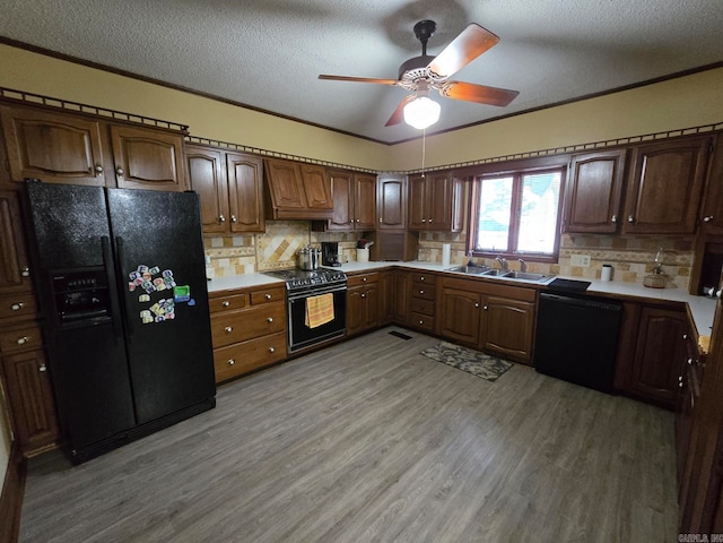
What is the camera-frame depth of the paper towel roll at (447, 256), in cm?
398.6
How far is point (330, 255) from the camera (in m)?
3.975
